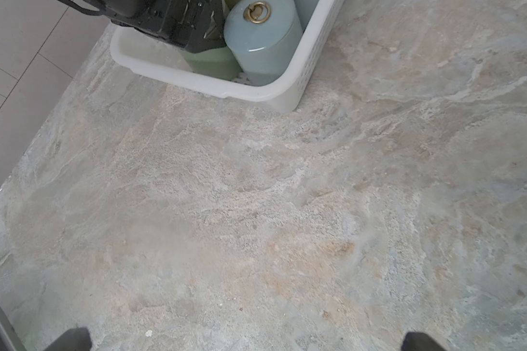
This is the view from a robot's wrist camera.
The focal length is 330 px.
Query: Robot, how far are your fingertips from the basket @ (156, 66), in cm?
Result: Around 33.2 cm, I'd say.
